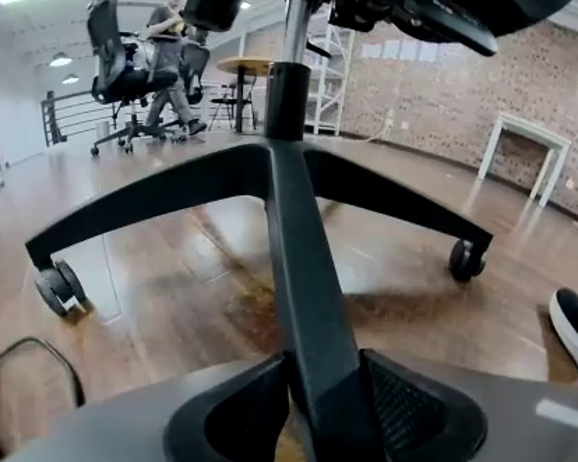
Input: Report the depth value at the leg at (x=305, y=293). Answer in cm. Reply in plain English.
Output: 10.1 centimetres or so.
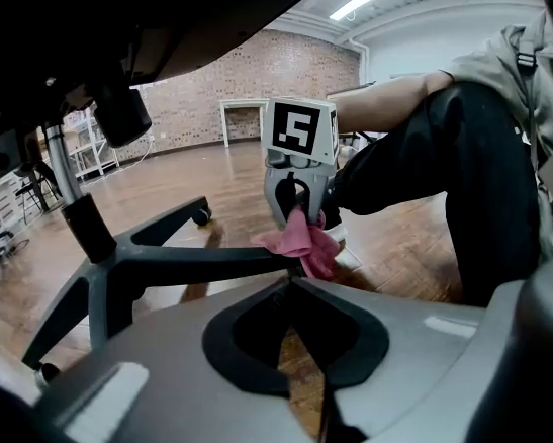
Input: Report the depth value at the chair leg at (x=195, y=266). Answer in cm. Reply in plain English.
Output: 18.4 centimetres or so.
